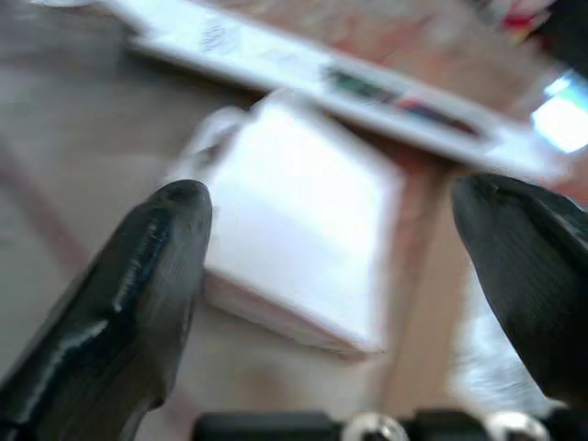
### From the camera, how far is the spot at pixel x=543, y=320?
approximately 0.066 m

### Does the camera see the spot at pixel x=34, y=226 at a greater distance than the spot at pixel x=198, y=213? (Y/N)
Y

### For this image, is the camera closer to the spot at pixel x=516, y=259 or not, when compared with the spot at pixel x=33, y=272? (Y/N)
Y

